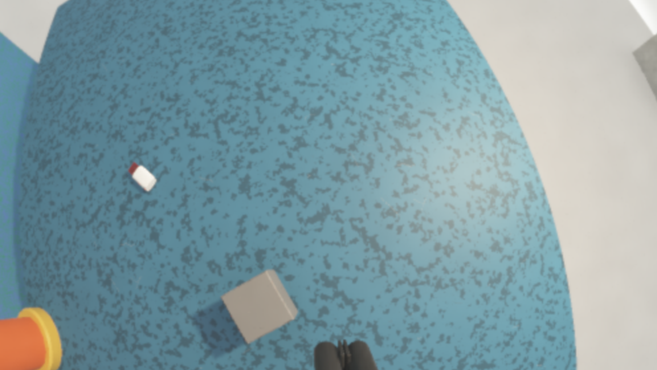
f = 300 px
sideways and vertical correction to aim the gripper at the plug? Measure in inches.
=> 7.6 left, 4.4 up
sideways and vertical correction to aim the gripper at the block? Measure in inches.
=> 2.2 left, 0.1 up
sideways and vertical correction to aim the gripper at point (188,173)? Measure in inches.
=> 5.5 left, 4.5 up
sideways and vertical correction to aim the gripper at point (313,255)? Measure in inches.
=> 0.5 left, 1.4 up
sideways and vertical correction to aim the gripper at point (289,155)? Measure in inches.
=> 1.4 left, 5.0 up
